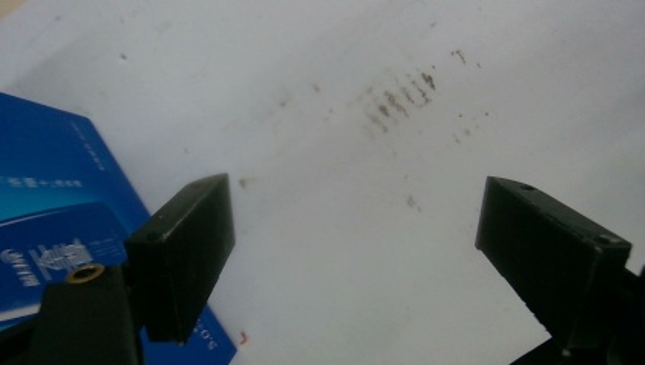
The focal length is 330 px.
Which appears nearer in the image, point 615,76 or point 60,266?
point 60,266

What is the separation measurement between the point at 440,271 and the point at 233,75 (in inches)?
9.60

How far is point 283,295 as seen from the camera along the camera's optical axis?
0.284 metres

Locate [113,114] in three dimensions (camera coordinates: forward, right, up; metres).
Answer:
(0.290, -0.185, 0.060)

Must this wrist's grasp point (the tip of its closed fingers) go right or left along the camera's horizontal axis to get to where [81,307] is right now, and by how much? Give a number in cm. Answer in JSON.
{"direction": "left", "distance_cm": 5.1}

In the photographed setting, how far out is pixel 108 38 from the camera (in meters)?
0.290

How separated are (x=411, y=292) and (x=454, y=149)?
0.126m

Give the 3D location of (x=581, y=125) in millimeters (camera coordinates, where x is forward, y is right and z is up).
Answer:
(273, 216, 48)

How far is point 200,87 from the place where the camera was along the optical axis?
286 mm

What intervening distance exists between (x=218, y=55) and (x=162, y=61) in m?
0.050

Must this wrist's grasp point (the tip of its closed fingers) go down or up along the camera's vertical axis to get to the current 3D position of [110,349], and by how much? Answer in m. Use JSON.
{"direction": "down", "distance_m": 0.017}

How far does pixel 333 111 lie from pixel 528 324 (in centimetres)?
24.4

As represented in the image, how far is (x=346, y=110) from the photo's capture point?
11.05 inches

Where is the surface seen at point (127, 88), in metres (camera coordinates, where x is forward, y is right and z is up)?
(0.289, -0.173, 0.083)

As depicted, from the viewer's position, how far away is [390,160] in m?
0.279

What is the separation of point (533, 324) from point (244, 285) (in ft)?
0.813

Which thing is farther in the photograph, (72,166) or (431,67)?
(431,67)

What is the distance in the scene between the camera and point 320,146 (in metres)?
0.282

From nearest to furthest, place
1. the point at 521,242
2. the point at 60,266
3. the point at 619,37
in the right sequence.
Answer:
1. the point at 521,242
2. the point at 60,266
3. the point at 619,37

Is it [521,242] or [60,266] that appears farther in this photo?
[60,266]

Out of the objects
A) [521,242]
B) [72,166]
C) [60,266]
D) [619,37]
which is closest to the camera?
[521,242]

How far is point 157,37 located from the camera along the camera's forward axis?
0.944 ft

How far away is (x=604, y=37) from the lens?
0.271 m

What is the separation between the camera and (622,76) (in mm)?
271

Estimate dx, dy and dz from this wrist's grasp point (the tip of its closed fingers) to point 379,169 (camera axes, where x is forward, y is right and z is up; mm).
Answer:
(166, 38, 19)

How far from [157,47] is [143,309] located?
0.283 meters

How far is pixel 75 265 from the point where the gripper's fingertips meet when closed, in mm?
177
